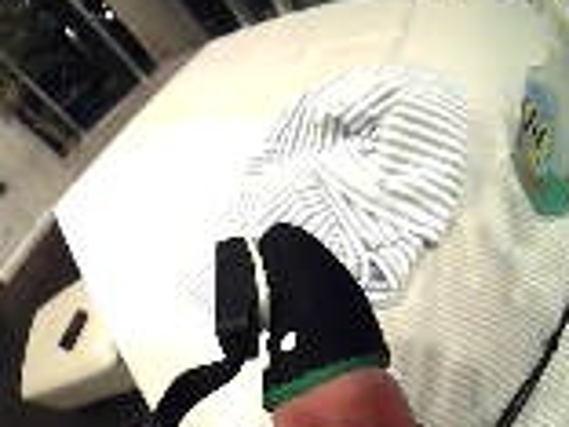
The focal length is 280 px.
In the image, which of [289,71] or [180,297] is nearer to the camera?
[180,297]

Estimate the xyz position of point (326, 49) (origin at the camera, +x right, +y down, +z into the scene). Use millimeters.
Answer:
(104, -323, 544)

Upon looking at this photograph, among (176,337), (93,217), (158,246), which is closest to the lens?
(176,337)

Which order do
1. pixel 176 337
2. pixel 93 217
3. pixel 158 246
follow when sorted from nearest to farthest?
pixel 176 337, pixel 158 246, pixel 93 217

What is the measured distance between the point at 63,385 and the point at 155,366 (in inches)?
29.79

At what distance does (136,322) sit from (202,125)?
417 mm

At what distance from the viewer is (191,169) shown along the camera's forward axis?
47.5 cm

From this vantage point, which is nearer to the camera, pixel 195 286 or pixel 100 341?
pixel 195 286

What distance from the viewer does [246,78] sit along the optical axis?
617 millimetres

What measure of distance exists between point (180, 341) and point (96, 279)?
0.24 meters

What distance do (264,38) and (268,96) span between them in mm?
383

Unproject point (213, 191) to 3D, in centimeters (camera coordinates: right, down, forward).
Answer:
(-10.0, -3.3, 40.3)

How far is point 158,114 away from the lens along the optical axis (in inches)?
29.66

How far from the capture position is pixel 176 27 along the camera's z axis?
6.895 feet

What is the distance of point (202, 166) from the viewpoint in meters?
0.46

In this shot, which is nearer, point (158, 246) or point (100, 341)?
point (158, 246)

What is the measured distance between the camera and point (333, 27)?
610mm

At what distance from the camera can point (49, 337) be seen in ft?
2.47

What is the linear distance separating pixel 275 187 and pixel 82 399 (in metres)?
1.05

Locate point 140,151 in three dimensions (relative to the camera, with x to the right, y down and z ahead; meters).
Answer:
(-0.357, -0.167, 0.652)

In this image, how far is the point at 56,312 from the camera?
2.714 feet

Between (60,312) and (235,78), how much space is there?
1.05 m

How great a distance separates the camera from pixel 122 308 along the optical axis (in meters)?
0.33
